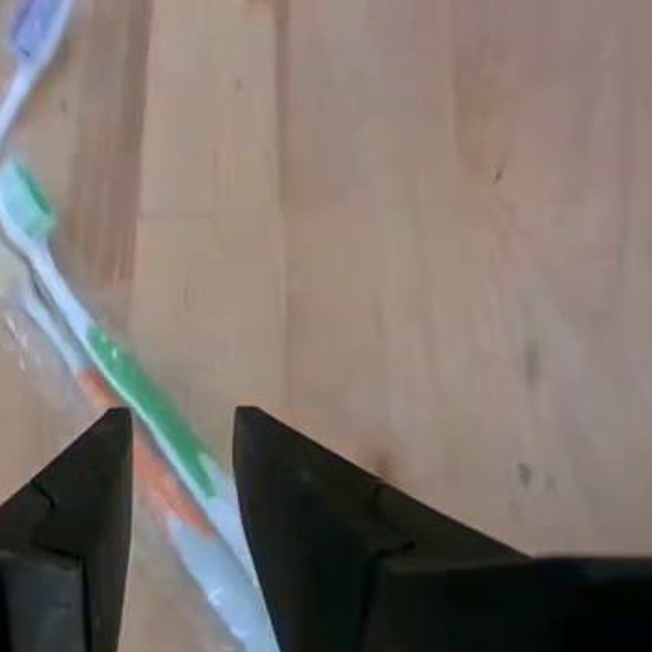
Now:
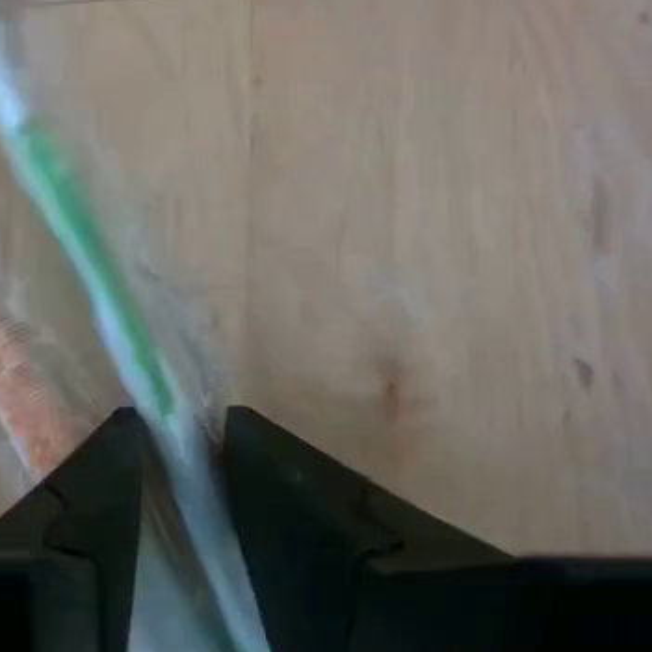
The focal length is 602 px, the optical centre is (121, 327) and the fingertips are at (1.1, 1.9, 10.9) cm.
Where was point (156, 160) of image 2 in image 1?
[224, 323]
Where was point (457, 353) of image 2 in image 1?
[431, 458]
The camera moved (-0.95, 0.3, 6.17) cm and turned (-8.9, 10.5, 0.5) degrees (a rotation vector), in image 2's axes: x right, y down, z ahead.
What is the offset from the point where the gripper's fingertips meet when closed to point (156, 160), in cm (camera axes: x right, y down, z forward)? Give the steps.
Same point in image 1: (224, 323)
Lens distortion: small
Corrected for the turn = (224, 323) rotated by (8.9, -10.5, -0.5) degrees = (113, 229)
Disparity in y = 229 − 160 = 69 px
Pixels from centre = 229 − 327 = -98 px
Depth = (focal length × move down − pixels from centre × move ahead) / disparity = (602 × 0.3 − (-98) × 6.17) / 69 = (180.6 − (-604.66)) / 69 = 785.26 / 69 = 11.4 cm
Right of the camera = (x − centre x) × depth / focal length = (156 − 121) × 11.4 / 602 = 0.7 cm
Down from the camera = (y − centre y) × depth / focal length = (160 − 327) × 11.4 / 602 = -3.2 cm
Offset = (right, down, depth) − fingertips = (0.7, -3.2, 11.4) − (1.1, 1.9, 10.9) = (-0.4, -5.1, 0.5) cm
Between the fingers? no
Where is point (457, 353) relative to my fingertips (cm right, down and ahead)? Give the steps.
Same point in image 1: (431, 458)
Lens distortion: small
Corrected for the turn = (431, 458) rotated by (8.9, -10.5, -0.5) degrees = (298, 355)
Disparity in x = 298 − 457 = -159 px
Pixels from centre = 298 − 121 = 177 px
Depth = (focal length × move right − pixels from centre × move ahead) / disparity = (602 × (-0.95) − 177 × 6.17) / (-159) = (-571.9 − 1092.09) / (-159) = -1663.99 / (-159) = 10.5 cm
Right of the camera = (x − centre x) × depth / focal length = (457 − 121) × 10.5 / 602 = 5.9 cm
Down from the camera = (y − centre y) × depth / focal length = (353 − 327) × 10.5 / 602 = 0.5 cm
Offset = (right, down, depth) − fingertips = (5.9, 0.5, 10.5) − (1.1, 1.9, 10.9) = (4.8, -1.4, -0.4) cm
Between the fingers? maybe
